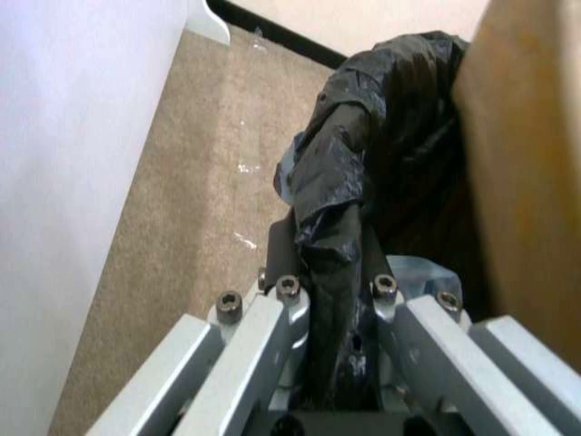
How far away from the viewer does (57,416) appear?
0.35m

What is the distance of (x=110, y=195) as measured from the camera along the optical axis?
0.42 metres

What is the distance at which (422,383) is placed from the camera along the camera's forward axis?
7.8 cm

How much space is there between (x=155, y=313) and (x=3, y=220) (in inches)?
10.70

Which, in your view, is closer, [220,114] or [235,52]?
[220,114]

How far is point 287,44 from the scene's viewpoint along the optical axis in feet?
3.31

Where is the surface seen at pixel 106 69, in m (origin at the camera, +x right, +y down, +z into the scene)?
(-0.212, -0.126, 0.337)

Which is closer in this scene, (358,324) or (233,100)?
(358,324)

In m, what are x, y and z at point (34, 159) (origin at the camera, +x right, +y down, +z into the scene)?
(-0.196, -0.033, 0.223)

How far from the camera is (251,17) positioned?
959 millimetres

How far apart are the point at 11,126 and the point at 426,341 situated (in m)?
0.26

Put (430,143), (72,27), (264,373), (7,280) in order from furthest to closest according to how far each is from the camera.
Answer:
(72,27) > (7,280) > (430,143) > (264,373)

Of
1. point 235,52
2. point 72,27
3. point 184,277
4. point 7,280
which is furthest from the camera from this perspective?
point 235,52

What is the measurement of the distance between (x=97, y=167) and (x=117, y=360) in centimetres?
19.8

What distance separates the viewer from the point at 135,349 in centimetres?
41.5

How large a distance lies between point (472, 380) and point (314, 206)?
0.186ft

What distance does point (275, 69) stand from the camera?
924 millimetres

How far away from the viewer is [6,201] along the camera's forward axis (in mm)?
199

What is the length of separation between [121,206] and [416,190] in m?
0.48

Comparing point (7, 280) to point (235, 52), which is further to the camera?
point (235, 52)

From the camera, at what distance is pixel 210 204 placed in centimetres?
58.4

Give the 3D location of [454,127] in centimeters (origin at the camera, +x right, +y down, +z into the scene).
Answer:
(9.0, -3.7, 16.2)

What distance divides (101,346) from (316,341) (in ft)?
1.38
